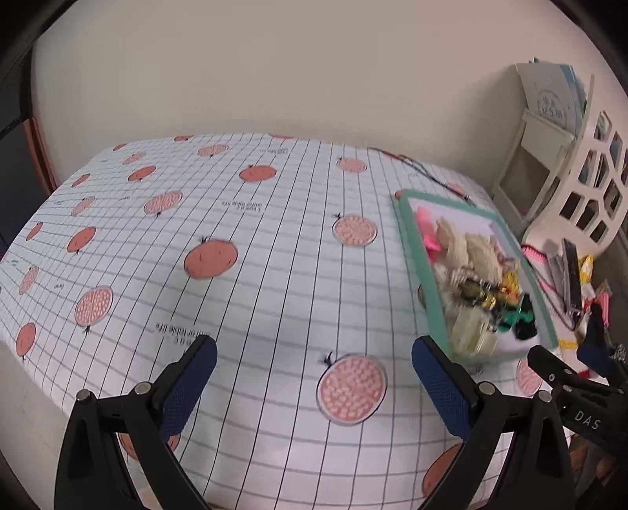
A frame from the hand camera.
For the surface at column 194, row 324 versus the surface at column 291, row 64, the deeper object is the surface at column 291, row 64.
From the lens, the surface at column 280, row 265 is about 0.275 metres away.
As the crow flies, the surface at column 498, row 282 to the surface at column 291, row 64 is 0.612 metres.
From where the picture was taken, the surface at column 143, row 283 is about 0.238 metres away.
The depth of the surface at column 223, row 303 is 0.236 metres.
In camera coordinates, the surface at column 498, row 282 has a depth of 0.226 metres.
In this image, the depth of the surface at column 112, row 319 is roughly 0.201 metres.
